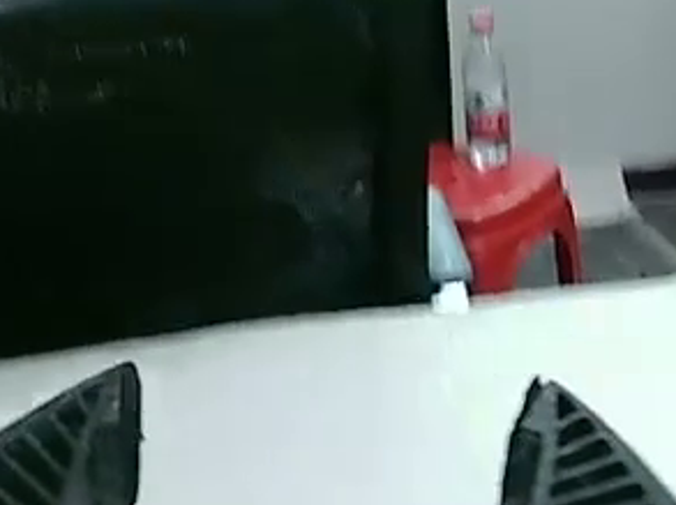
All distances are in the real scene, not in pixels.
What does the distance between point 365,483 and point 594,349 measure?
13.9 cm

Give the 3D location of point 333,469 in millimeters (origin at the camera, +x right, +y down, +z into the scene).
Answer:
(-2, 89, 432)

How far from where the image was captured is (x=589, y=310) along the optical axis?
1.732ft

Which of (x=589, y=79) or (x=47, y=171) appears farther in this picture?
(x=589, y=79)

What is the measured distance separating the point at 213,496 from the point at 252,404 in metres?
0.065

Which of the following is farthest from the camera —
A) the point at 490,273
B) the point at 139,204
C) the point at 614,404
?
the point at 490,273

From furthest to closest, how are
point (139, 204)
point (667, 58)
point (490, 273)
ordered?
point (667, 58) → point (490, 273) → point (139, 204)

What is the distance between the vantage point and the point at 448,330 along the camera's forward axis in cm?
52.1

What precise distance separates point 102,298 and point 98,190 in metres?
0.096

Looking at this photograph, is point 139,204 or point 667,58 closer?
point 139,204

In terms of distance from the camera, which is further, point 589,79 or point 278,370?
point 589,79

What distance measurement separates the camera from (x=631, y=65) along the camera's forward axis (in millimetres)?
2021

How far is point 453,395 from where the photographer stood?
473mm

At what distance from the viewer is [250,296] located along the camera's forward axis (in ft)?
2.305

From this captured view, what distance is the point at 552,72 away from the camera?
6.609 ft

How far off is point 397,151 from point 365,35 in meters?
0.094

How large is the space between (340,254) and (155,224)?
4.90 inches

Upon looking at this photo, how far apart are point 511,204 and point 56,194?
32.24 inches

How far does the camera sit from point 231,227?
0.666m

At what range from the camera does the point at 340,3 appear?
0.542 metres

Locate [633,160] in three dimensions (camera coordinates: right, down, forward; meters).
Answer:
(0.569, -0.180, 2.100)

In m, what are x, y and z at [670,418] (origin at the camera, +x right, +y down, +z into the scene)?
(0.134, 0.068, 0.446)

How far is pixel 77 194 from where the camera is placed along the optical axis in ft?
2.066
